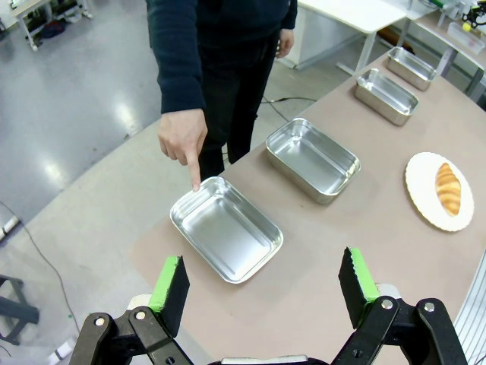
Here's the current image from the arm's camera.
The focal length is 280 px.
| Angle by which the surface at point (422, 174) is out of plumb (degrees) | 84° |
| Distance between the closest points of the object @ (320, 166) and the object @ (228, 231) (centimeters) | 10cm |
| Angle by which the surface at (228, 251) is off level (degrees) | 1° |
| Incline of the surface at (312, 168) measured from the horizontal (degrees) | 0° |
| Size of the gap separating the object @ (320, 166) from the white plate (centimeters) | 14cm |
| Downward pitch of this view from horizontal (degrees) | 58° |
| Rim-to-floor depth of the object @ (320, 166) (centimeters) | 5cm |
